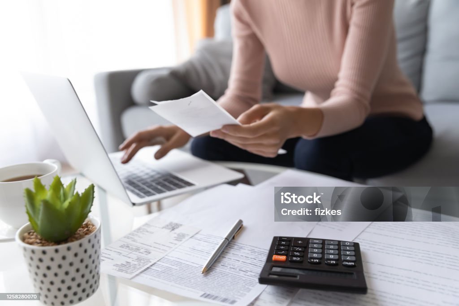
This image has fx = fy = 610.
(1) Can you tell how far the white paper slip at pixel (x=196, y=114) is from the camera?
Solution: 859 millimetres from the camera.
(2) Need the closer of point (x=269, y=123) and point (x=330, y=34) to the camera.
Solution: Should be point (x=269, y=123).
(3) Find the distance between the silver laptop lid at pixel (x=74, y=131) and the camera.
Solution: Its depth is about 937 millimetres.
(4) Length of the straight line joining the silver laptop lid at pixel (x=74, y=131) and the laptop keyboard at pixel (x=148, y=179)?
Solution: Roughly 160 millimetres in a straight line.
(5) What's the spatial distance between point (x=330, y=34) and the white paper slip at pixel (x=196, y=114)?
Solution: About 547 millimetres apart.
(6) Camera distance of the laptop keyboard at pixel (x=148, y=179)?
Solution: Maybe 1034 millimetres.
